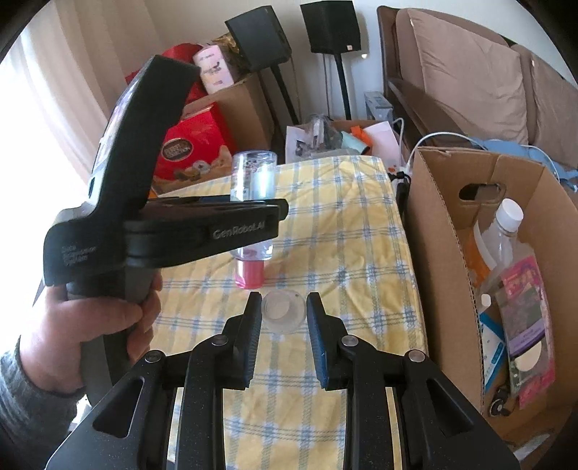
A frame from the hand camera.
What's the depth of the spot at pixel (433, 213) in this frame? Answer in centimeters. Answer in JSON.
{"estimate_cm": 16.9}
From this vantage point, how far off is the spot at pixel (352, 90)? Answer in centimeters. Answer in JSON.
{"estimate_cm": 81.8}
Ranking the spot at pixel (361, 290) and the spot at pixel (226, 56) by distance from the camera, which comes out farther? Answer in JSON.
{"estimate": "spot at pixel (226, 56)"}
